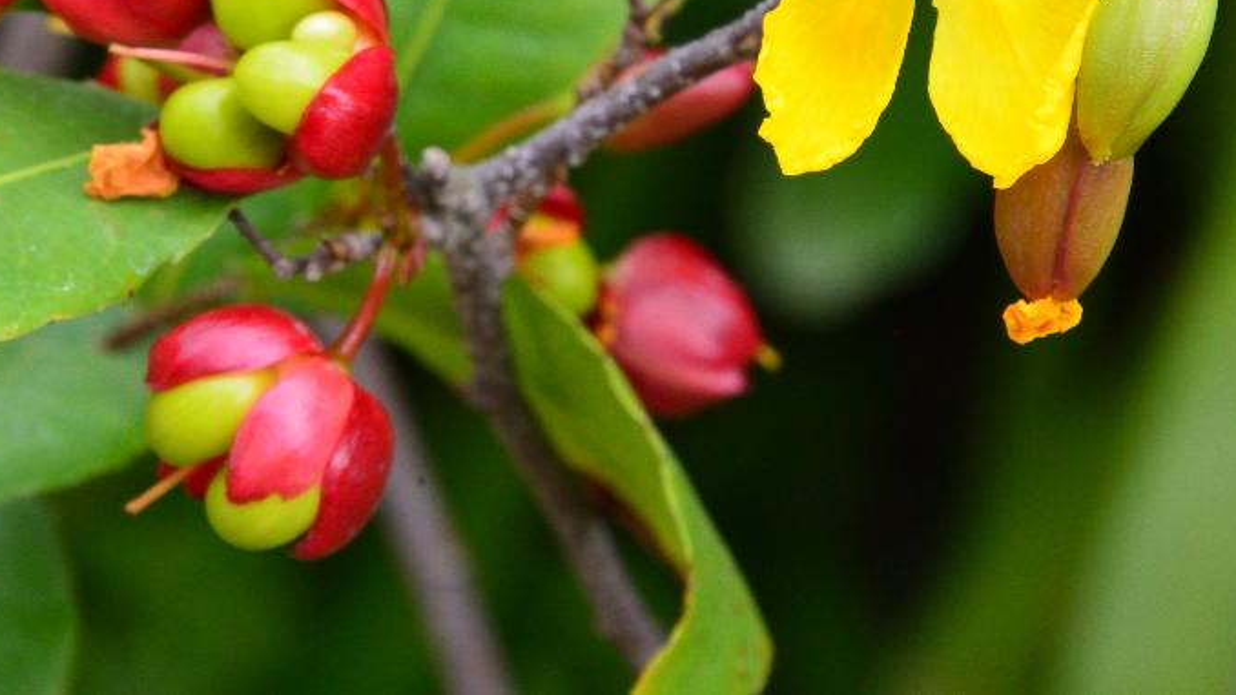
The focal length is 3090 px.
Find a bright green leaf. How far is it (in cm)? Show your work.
Pixel: (648, 491)
Edge pixels: (520, 283), (750, 688)
Size in the image = sqrt((750 - 520)**2 + (688 - 283)**2) = 466 px
Physical size ~ 2.8 cm
Distance = focal length * physical size / size in the image = 3090 * 2.8 / 466 = 18.6 cm
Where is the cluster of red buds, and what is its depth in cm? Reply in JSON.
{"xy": [161, 11], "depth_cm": 17.2}
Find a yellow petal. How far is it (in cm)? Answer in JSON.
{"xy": [1005, 48], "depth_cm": 16.3}
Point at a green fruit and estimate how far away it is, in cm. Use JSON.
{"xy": [201, 414], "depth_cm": 16.9}
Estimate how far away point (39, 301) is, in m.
0.16
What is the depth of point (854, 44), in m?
0.17
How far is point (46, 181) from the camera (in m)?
0.17
